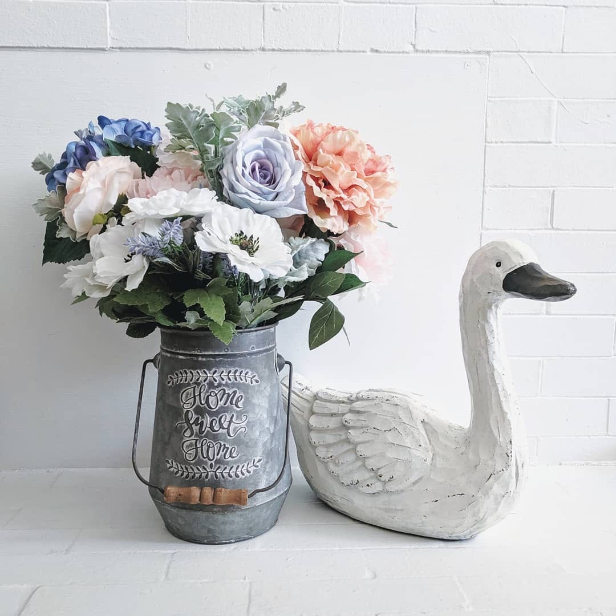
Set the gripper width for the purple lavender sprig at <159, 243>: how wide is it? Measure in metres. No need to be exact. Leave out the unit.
0.03
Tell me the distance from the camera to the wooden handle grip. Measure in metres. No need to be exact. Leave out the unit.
1.03
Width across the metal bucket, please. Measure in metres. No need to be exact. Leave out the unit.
0.16
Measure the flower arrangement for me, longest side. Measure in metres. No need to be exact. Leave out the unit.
0.36
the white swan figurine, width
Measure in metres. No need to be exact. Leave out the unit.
0.33
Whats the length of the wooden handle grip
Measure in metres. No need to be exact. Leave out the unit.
0.09
